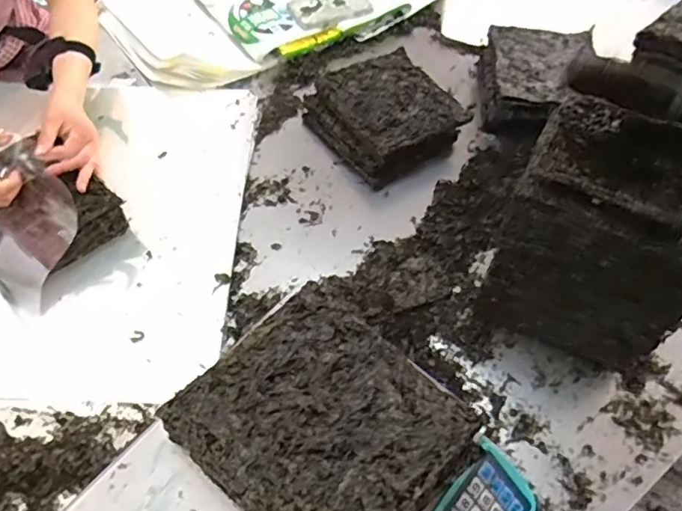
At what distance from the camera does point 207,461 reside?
431mm

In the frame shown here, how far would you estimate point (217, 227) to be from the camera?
31.91 inches

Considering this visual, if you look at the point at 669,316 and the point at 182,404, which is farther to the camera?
the point at 669,316

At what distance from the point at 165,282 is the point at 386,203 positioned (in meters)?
0.353

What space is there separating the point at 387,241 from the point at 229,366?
40.8 cm

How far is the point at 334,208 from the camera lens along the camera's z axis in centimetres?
85.8

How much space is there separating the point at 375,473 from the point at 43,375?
0.482 m

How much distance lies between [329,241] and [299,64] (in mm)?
387

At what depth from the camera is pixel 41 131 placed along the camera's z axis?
0.767 metres

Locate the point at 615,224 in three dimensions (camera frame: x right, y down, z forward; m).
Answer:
(0.267, -0.030, 0.541)

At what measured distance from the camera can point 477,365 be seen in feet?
2.388

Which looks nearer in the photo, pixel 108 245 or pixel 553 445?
pixel 553 445

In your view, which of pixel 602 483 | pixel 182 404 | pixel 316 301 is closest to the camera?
pixel 182 404

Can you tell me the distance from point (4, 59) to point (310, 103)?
0.561 meters

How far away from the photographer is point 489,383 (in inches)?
28.15

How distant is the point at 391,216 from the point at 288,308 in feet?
1.239

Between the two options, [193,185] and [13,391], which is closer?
[13,391]

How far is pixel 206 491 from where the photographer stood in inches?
18.66

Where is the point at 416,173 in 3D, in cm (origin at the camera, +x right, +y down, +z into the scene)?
(12.3, -13.5, 90.1)

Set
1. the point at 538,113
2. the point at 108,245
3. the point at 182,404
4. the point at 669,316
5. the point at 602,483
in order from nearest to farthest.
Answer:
1. the point at 182,404
2. the point at 669,316
3. the point at 602,483
4. the point at 108,245
5. the point at 538,113

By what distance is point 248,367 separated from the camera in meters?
0.474

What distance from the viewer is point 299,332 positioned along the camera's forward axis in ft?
1.624

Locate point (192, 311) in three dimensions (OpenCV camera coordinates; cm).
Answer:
(-20.0, 7.5, 74.1)
